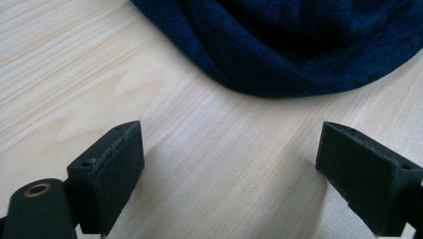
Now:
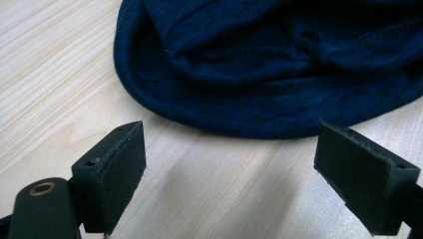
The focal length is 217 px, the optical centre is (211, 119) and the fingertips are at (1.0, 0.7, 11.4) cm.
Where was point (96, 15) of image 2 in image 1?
[102, 2]
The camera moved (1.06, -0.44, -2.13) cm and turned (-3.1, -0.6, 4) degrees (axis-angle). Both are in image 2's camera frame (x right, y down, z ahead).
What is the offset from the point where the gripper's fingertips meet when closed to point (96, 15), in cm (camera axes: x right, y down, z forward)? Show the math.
Match in image 1: (102, 2)
Lens distortion: small
Corrected for the turn = (102, 2) rotated by (3.1, 0.6, -4) degrees = (93, -5)
Disparity in y = -5 - 15 = -20 px
Pixels from centre = -5 - 119 = -124 px
Depth = (focal length · move down - pixels from centre · move ahead) / disparity = (217 · (-0.44) - (-124) · (-2.13)) / (-20) = (-95.48 - 264.12) / (-20) = -359.6 / (-20) = 18.0 cm
Right of the camera ≈ -9.7 cm
Down from the camera ≈ -8.8 cm
From the fingertips = (right, down, depth) - fingertips = (-9.7, -8.8, 18.0) - (1.0, 0.7, 11.4) = (-10.7, -9.5, 6.6) cm
Would the fingertips close on that exact spot? no
